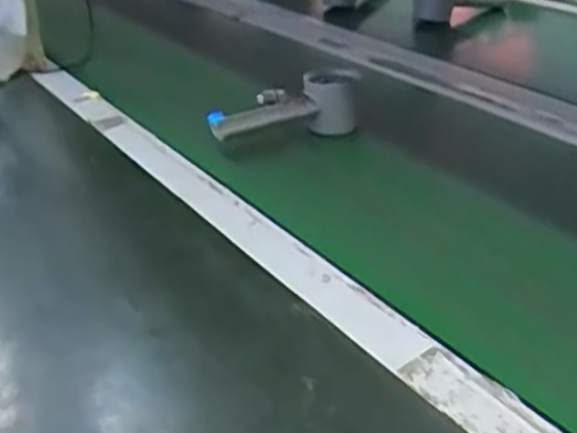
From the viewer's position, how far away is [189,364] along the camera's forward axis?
450mm

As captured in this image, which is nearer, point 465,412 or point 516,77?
point 465,412

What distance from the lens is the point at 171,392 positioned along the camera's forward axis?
43.1cm

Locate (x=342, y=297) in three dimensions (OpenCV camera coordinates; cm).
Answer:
(3.8, 5.6, 49.8)

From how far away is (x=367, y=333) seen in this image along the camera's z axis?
0.461 m

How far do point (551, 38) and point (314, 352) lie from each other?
2.954ft

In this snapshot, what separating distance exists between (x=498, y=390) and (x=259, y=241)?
0.221m

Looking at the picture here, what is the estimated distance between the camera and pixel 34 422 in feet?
1.370

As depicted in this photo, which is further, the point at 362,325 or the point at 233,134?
the point at 233,134

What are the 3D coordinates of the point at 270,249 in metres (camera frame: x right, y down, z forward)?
(-0.014, 0.026, 0.554)

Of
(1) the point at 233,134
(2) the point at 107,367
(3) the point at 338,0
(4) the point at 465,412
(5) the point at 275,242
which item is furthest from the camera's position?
(3) the point at 338,0

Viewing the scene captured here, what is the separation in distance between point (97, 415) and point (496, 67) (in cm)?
94.1

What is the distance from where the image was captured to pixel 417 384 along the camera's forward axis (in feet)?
1.378

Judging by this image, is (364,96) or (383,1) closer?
(364,96)

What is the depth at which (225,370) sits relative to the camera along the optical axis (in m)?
0.448

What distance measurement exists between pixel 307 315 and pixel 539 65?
87.6 cm

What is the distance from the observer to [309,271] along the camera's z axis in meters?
0.524

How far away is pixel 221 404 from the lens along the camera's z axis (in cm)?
42.4

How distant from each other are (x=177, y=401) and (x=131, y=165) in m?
0.256

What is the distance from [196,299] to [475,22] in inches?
30.29

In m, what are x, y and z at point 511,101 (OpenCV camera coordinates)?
(0.238, -0.122, 0.761)

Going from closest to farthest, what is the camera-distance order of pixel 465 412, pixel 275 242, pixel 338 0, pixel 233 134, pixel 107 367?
pixel 465 412, pixel 107 367, pixel 275 242, pixel 233 134, pixel 338 0

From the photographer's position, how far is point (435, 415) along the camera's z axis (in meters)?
0.401
